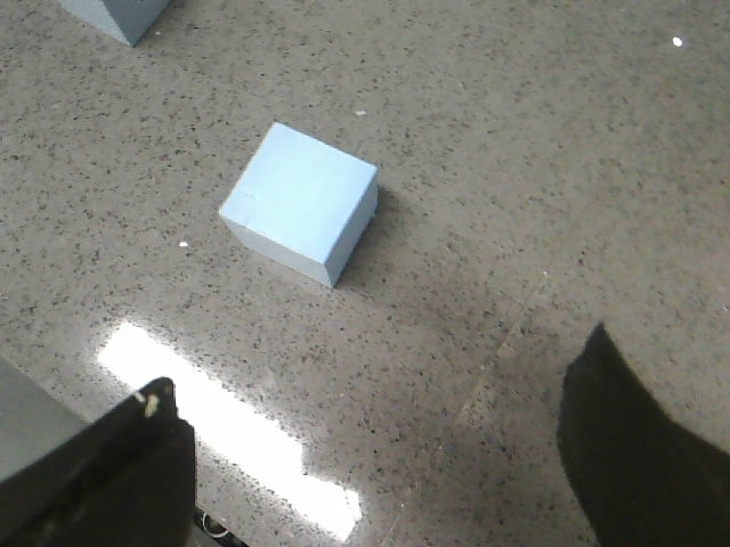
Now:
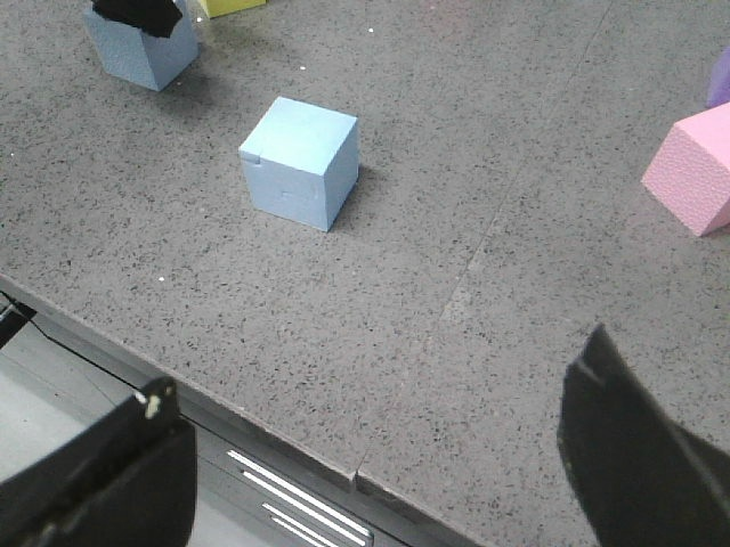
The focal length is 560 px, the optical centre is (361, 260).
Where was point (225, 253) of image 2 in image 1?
[209, 310]
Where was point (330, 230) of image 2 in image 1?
[335, 286]
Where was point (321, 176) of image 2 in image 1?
[322, 262]
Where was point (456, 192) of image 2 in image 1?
[499, 238]
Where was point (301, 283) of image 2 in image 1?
[297, 359]
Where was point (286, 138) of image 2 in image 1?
[280, 197]
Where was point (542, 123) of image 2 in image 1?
[629, 131]
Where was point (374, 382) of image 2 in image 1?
[370, 500]
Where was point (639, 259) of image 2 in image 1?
[713, 360]
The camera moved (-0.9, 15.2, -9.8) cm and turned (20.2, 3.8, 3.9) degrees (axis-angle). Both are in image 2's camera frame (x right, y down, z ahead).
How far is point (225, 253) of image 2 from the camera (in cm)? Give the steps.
Same point in image 1: (209, 310)
Lens distortion: small
Without the rotation = (209, 310) rotated by (-20.2, -3.8, -3.9) degrees = (161, 542)
Disparity in y = 542 - 253 = 289 px
Pixels from centre = 542 - 260 = 282 px
Depth = (focal length · move down - pixels from centre · move ahead) / disparity = (560 · 15.2 - 282 · (-9.8)) / 289 = (8512 - (-2763.6)) / 289 = 11275.6 / 289 = 39.0 cm
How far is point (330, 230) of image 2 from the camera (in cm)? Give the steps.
Same point in image 1: (335, 286)
Lens distortion: small
Without the rotation = (335, 286) rotated by (-20.2, -3.8, -3.9) degrees = (303, 500)
Disparity in y = 500 - 230 = 270 px
Pixels from centre = 500 - 260 = 240 px
Depth = (focal length · move down - pixels from centre · move ahead) / disparity = (560 · 15.2 - 240 · (-9.8)) / 270 = (8512 - (-2352)) / 270 = 10864 / 270 = 40.2 cm
